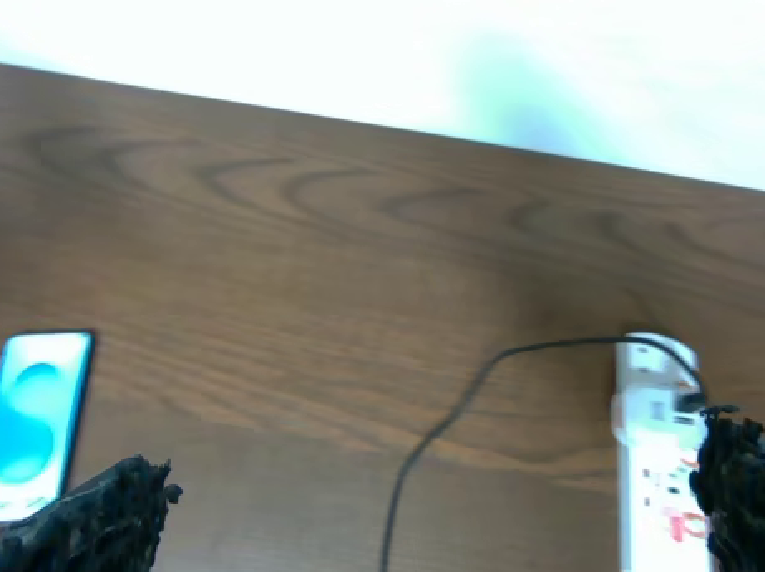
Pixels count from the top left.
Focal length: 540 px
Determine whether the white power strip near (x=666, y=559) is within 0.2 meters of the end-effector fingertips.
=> No
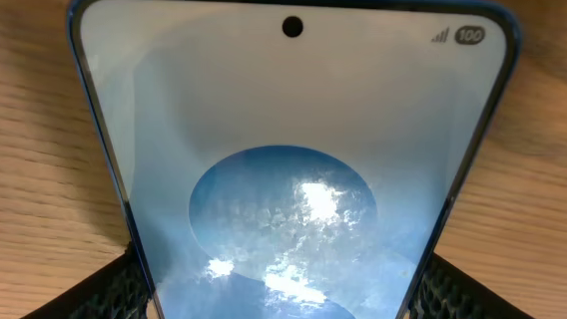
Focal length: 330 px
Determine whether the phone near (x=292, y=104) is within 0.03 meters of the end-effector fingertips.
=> No
